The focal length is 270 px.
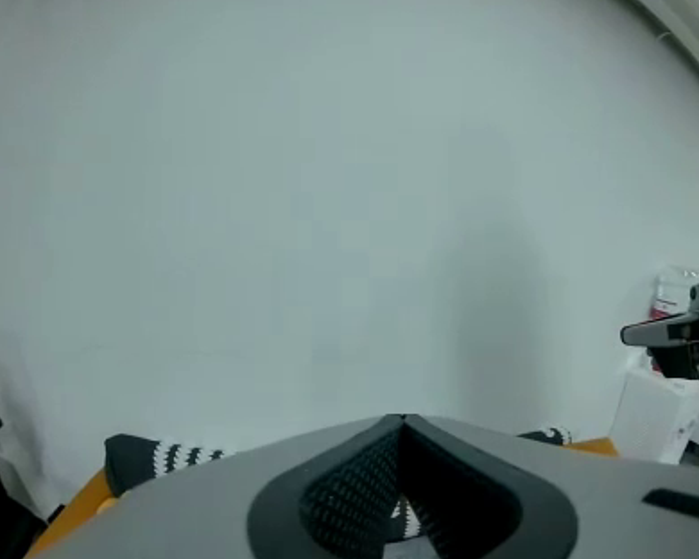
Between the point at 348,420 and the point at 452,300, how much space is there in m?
0.455

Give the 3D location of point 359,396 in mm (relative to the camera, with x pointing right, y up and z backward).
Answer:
(21, -329, -728)

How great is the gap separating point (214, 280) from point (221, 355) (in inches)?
7.90

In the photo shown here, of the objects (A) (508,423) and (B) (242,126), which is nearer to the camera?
(B) (242,126)

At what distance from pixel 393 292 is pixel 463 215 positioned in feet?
0.957

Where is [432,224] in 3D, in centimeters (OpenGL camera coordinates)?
(22.1, 14.9, -69.6)

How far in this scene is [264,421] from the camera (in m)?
0.723

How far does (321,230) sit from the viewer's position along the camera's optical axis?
2.259ft

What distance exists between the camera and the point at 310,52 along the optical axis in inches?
25.23

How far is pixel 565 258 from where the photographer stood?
71.9cm

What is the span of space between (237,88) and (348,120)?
32.3 cm

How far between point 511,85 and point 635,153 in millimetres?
679

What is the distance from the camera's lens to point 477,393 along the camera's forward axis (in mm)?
742

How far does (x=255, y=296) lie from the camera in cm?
69.6

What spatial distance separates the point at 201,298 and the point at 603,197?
1346mm

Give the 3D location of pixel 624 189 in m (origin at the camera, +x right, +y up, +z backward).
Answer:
(1.058, 0.369, -0.708)

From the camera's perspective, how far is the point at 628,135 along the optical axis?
68.9cm

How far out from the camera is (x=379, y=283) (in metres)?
0.705

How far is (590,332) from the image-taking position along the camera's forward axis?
746mm
